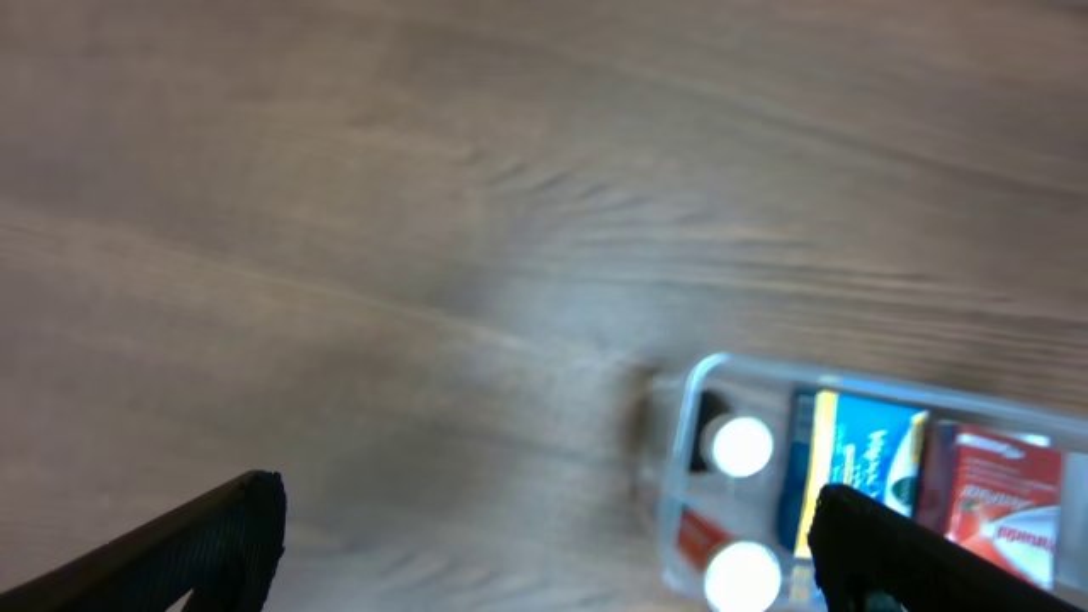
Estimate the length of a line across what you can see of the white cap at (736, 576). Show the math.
Physical size ~ 3.5 cm
Opposite edges: (706, 576), (781, 576)
Size in pixels = 781 - 706 = 75 px
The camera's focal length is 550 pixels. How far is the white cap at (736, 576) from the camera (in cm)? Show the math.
Depth = focal length * physical size / size in pixels = 550 * 3.5 / 75 = 25.7 cm
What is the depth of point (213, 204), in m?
0.375
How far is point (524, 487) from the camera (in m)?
0.383
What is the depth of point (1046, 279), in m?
0.443
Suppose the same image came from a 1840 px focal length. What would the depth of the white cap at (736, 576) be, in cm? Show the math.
Depth = focal length * physical size / size in pixels = 1840 * 3.5 / 75 = 85.9 cm
